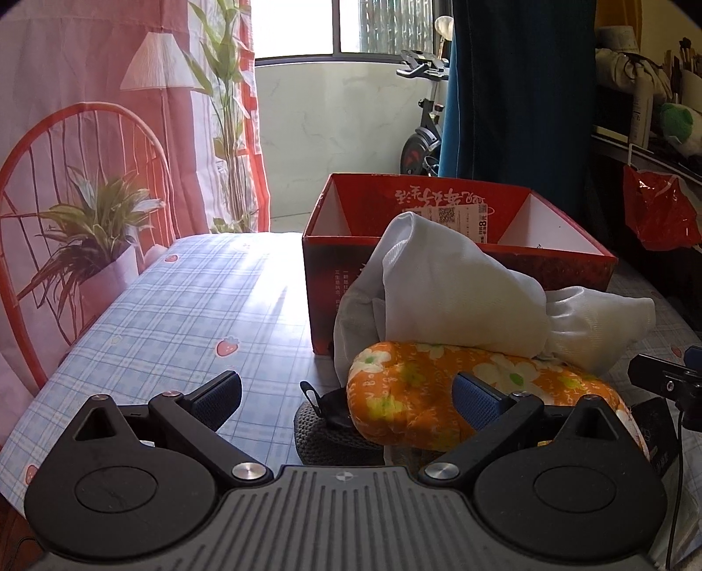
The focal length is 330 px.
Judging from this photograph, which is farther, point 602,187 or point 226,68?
point 226,68

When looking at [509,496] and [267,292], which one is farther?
[267,292]

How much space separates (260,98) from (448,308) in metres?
1.976

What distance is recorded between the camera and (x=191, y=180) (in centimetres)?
63.1

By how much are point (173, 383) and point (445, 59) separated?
7.860 ft

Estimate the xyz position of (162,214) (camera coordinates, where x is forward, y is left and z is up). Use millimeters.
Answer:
(548, 351, 158)

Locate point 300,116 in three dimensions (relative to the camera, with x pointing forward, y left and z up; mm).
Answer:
(1778, 272, 1100)

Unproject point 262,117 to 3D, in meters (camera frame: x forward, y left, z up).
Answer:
(1.729, 0.500, 1.086)

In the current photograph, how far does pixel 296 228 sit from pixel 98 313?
160.3cm

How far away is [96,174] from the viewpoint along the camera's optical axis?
1.164ft

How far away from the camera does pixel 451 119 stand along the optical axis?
51.4cm

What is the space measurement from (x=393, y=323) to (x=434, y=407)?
0.068 m

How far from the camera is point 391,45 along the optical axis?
5.705ft

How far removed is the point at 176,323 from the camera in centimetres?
37.4

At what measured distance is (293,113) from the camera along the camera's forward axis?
1.756 metres

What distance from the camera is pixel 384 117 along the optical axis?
1877 mm

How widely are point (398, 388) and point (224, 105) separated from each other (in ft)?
2.730

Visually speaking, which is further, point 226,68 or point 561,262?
point 226,68

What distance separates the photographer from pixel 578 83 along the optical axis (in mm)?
364

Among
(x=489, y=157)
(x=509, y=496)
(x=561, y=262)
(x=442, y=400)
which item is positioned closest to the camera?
(x=509, y=496)

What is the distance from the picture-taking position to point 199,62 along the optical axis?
1.786 feet

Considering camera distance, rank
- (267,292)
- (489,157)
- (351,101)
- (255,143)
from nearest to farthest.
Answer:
(267,292) → (489,157) → (255,143) → (351,101)

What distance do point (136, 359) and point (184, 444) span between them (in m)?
0.324
